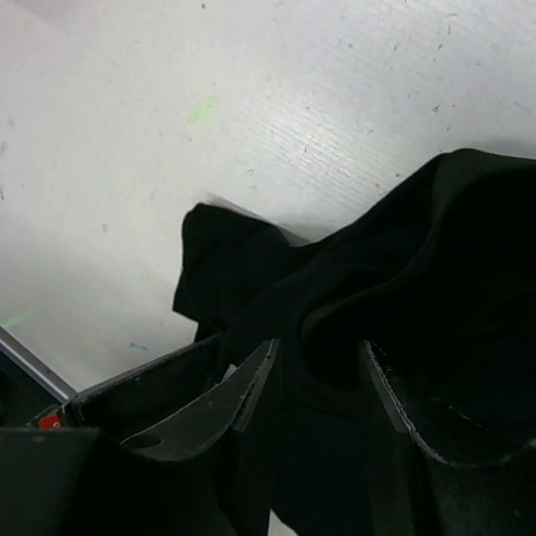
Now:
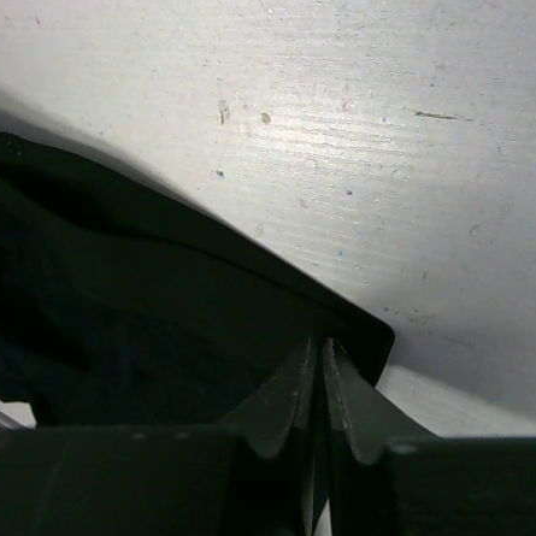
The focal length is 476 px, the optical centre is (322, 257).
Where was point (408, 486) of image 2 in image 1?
on the gripper
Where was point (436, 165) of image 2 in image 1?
out of view
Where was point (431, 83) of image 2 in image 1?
out of view
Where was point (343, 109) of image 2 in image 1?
out of view
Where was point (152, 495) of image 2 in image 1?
on the gripper
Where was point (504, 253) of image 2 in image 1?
out of view
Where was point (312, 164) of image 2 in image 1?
out of view
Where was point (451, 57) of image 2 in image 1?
out of view
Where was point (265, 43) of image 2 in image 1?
out of view
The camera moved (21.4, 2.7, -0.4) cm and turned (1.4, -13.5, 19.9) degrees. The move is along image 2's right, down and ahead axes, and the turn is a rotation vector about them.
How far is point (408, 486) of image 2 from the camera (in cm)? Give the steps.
Same point in image 1: it moves with the camera, so can't triangulate
Estimated depth ≈ 3.2 cm
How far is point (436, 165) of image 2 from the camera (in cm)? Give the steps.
Same point in image 1: out of view, so can't triangulate
Estimated depth ≈ 11.5 cm
